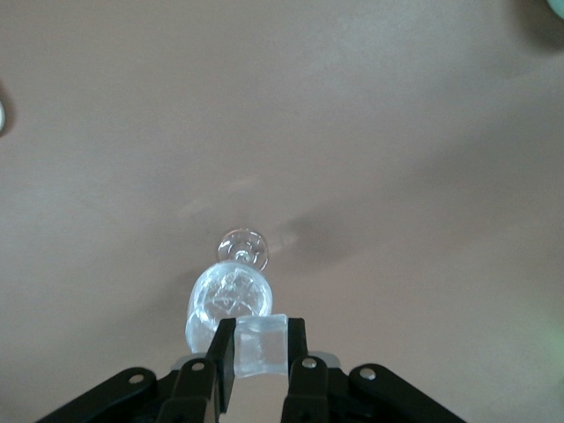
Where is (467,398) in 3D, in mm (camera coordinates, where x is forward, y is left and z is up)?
(529, -288, -292)

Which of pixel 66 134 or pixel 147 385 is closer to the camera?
pixel 147 385

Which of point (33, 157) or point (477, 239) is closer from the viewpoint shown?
point (33, 157)

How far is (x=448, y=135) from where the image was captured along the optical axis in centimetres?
44.0

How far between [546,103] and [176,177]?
487 millimetres

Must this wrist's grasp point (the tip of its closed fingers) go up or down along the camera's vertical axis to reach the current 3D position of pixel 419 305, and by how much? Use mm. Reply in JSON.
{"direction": "down", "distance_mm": 74}

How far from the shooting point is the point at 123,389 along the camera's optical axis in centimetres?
10.3

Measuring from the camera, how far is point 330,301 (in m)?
0.49

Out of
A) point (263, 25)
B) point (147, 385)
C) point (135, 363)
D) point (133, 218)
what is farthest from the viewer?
point (135, 363)

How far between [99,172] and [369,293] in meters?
0.40

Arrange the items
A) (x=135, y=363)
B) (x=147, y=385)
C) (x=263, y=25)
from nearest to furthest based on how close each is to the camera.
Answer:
(x=147, y=385), (x=263, y=25), (x=135, y=363)

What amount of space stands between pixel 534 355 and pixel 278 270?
1.365ft

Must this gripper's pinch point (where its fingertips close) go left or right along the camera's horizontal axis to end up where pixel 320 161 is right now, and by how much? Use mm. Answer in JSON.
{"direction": "right", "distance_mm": 58}

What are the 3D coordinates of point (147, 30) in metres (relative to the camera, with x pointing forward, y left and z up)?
(0.404, 0.163, 0.218)

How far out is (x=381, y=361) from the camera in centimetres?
51.0

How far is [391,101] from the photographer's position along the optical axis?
429 mm

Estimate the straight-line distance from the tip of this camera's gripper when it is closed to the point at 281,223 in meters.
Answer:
0.30

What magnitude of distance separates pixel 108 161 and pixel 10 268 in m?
0.21

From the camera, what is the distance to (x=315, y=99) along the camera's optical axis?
426 millimetres

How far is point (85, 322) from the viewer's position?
0.48 metres

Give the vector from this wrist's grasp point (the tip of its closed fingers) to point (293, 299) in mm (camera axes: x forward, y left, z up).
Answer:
(320, -24, -63)

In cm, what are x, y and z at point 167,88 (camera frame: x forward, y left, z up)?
(41.8, 14.3, 15.3)

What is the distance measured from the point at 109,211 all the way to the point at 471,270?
50.6 centimetres

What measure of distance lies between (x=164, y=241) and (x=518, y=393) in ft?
1.93

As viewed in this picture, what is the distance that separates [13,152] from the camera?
1.409 ft

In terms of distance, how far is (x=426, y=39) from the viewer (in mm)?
414

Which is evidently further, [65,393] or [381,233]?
[65,393]
